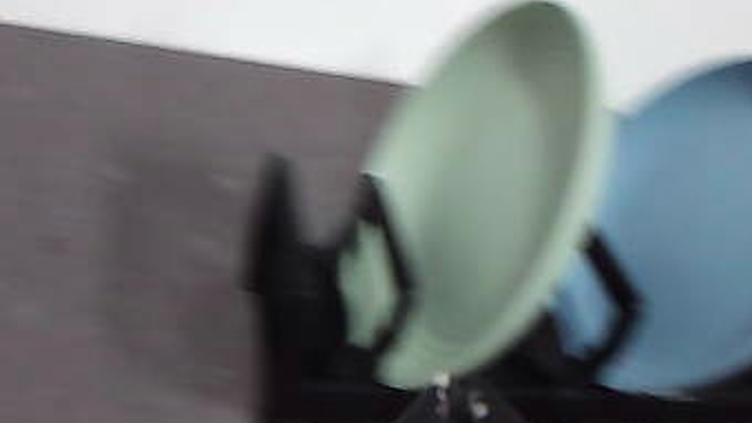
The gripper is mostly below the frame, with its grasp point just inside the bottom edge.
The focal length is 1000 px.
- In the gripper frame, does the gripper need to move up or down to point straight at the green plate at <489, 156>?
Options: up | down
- down
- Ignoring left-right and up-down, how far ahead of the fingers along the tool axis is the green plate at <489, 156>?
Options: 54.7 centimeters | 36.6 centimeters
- 36.6 centimeters
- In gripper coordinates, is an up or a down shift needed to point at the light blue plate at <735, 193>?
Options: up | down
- down
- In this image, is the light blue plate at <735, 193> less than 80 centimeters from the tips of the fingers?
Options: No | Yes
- Yes
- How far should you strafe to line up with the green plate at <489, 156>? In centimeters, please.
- 1.5 centimeters right
